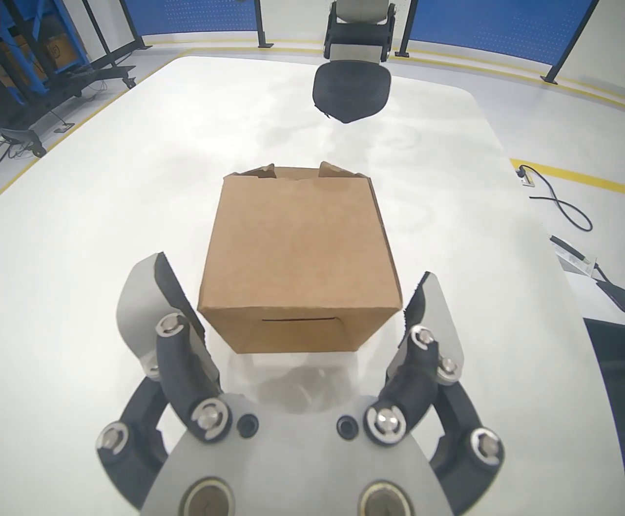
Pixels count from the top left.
Find the depth of the spot at pixel 236,56. (Unit: inches)
=> 88.4
Find the depth of the spot at pixel 500,59. (Unit: inches)
=> 81.7
Find the depth of the carton @ 293,245. (Unit: inches)
=> 3.9
Find the depth of the worktop @ 121,195. (Unit: inches)
=> 9.3
Find the depth of the spot at pixel 265,330. (Unit: inches)
=> 4.4
